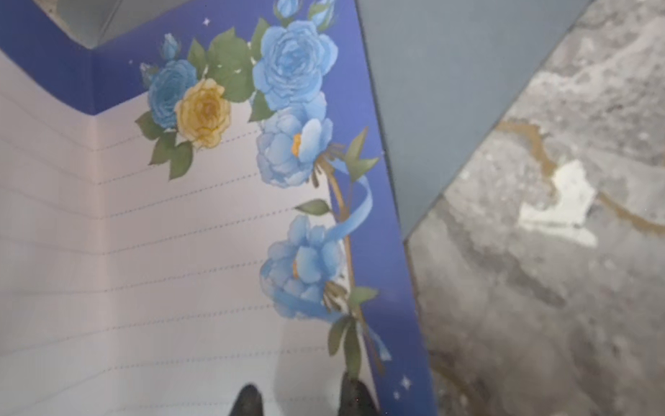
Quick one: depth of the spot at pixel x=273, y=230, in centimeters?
11.1cm from the camera.
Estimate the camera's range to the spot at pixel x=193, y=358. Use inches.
The spot at pixel x=193, y=358 sits about 4.7in away.
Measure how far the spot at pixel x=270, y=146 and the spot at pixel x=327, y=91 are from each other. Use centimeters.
Around 1.8cm, point to point.
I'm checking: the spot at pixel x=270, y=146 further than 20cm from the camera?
no
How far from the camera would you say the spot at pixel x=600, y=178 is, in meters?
Maybe 0.086m.
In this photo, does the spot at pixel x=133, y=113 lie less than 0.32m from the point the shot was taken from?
yes
